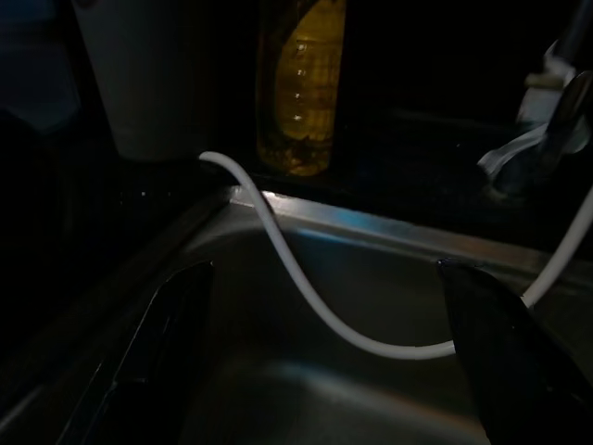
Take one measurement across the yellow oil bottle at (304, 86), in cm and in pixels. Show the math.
Physical size ≈ 7.9 cm
Opposite edges: (255, 83), (338, 89)
Size in pixels = √((338 - 255)² + (89 - 83)²) = 83 px
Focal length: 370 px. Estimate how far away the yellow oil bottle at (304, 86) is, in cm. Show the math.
Depth = focal length · physical size / size in pixels = 370 · 7.9 / 83 = 35.2 cm
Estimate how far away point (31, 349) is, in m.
0.200
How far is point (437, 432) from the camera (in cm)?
35.9
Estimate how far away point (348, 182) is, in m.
0.356
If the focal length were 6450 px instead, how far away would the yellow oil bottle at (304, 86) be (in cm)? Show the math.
Depth = focal length · physical size / size in pixels = 6450 · 7.9 / 83 = 613.9 cm
